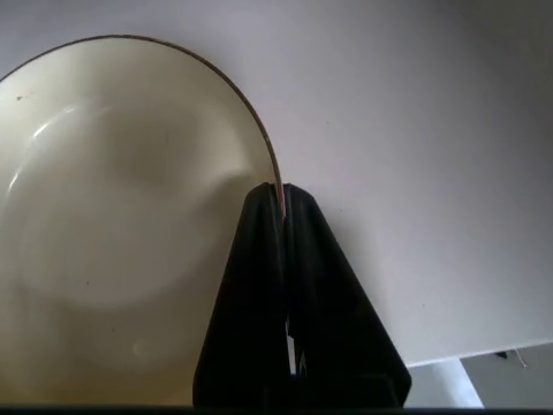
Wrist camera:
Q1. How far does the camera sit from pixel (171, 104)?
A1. About 0.157 m.

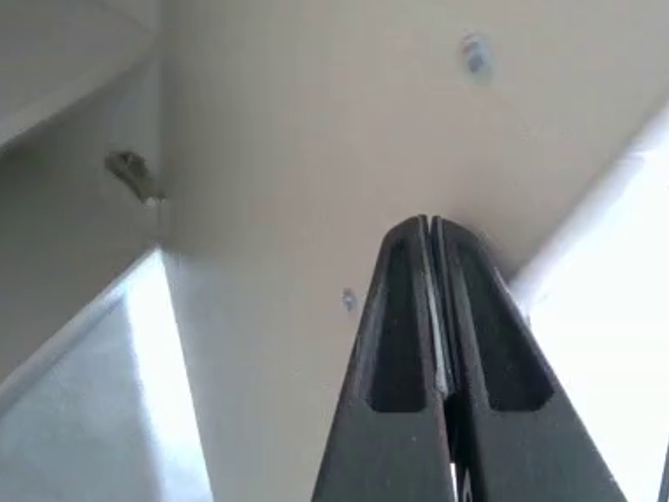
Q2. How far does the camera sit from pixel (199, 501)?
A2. About 0.679 m.

